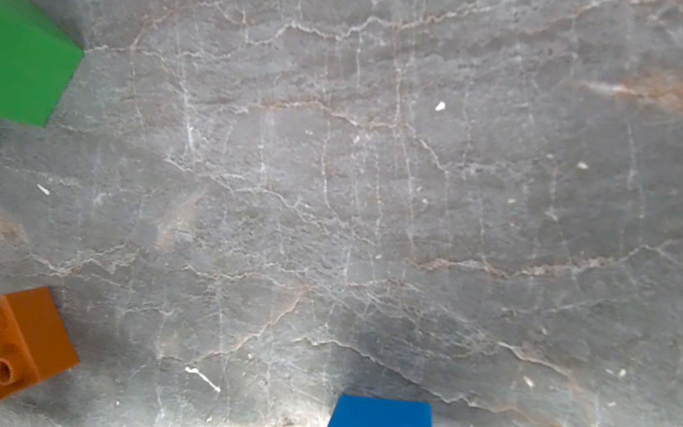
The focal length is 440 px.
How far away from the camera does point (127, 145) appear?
0.168 meters

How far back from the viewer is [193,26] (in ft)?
0.534

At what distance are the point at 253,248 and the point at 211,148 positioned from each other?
36mm

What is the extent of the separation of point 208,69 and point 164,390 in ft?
0.367

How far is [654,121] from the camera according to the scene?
0.442ft

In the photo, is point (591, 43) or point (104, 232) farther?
point (104, 232)

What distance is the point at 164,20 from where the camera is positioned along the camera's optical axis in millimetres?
165

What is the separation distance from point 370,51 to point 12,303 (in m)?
0.150

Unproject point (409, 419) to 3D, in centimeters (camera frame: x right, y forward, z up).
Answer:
(2.2, 13.6, -6.2)

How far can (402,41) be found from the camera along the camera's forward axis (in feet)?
0.489

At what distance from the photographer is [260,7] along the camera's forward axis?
15.8 cm

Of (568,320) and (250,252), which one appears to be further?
(250,252)

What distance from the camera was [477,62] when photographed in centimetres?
14.5

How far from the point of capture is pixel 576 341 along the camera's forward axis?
0.138 meters

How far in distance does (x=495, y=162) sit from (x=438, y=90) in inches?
1.10

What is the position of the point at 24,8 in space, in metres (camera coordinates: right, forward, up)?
(-0.108, 0.161, 0.064)

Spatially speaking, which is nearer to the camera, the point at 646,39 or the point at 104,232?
the point at 646,39

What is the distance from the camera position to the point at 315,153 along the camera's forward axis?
0.154m

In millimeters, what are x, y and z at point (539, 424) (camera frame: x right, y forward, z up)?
(66, 139, -65)

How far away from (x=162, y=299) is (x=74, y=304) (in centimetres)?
3.9

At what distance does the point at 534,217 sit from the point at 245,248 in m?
0.098
